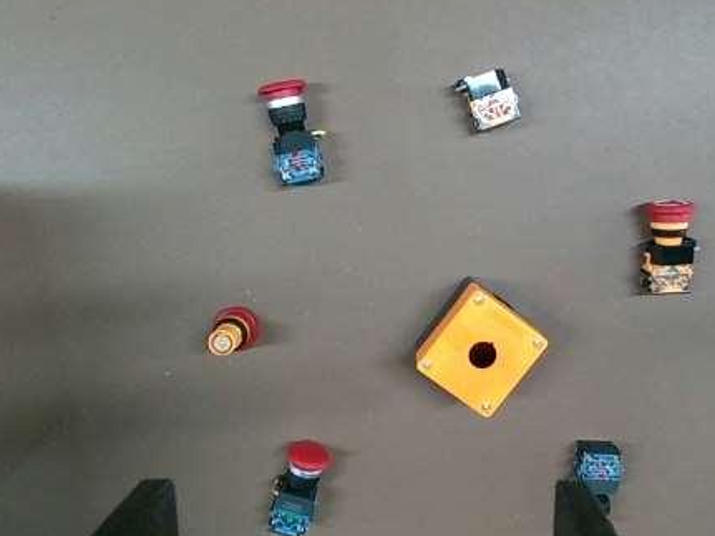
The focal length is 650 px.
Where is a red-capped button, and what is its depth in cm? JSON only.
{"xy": [309, 457], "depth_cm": 54.2}
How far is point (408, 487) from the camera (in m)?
0.57
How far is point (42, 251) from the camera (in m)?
0.53
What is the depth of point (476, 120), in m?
0.49
